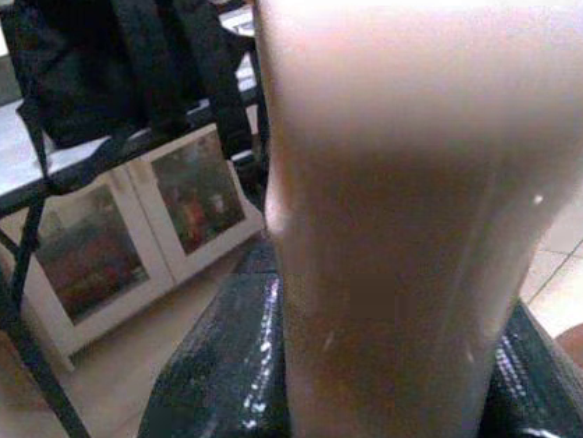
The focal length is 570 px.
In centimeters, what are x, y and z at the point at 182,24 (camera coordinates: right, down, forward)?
(-12.3, -21.8, 63.5)

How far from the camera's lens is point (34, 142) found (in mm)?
641

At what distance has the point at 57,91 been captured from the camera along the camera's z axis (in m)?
0.695

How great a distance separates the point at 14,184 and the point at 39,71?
0.467 feet

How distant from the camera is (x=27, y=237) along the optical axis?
757 millimetres

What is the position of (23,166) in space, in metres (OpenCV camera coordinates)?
(-0.333, -0.065, 0.713)

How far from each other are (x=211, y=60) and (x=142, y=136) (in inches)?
4.99

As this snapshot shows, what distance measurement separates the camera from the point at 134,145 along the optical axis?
2.303 ft

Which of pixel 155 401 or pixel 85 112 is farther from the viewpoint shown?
pixel 85 112

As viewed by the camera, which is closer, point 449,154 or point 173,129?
point 449,154

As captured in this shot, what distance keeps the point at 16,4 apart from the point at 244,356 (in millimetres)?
741

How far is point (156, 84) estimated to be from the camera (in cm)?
64.8

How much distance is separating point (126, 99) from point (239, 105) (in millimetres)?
135

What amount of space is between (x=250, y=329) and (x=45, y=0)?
27.56 inches

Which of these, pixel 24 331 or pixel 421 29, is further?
pixel 24 331

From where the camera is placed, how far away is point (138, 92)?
2.164 feet

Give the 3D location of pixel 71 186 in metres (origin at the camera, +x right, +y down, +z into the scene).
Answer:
(-0.250, -0.037, 0.654)

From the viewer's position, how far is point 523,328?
6.4 cm

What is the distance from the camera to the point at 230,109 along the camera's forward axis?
69.1 cm

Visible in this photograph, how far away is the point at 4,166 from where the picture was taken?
736 mm

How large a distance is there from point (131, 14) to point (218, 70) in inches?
4.57
